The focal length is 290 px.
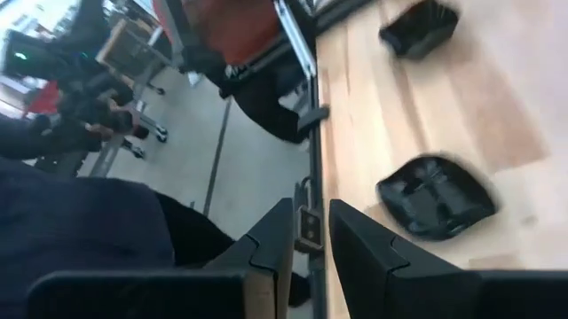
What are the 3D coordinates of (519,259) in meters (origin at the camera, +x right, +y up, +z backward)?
(0.199, -0.083, -0.239)

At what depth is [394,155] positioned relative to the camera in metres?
0.37

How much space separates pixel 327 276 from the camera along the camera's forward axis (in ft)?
1.17

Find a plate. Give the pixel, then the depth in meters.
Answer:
(435,197), 0.283 meters

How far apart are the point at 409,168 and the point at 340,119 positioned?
192mm

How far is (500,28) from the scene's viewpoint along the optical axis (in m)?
0.35

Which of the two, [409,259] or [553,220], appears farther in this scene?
[553,220]

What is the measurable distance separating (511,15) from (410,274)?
1.460 feet

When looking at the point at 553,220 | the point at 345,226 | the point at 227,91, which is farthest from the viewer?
the point at 227,91

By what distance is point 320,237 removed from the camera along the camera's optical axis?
0.38 meters

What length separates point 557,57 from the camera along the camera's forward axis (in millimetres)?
293

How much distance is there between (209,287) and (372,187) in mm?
360

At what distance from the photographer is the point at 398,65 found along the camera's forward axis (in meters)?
0.45

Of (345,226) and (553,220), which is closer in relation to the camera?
(345,226)

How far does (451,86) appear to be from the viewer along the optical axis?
364mm

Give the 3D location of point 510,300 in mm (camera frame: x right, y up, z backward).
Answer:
(28, -17, -35)

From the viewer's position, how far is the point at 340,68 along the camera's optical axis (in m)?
0.55

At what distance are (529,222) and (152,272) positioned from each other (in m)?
0.31
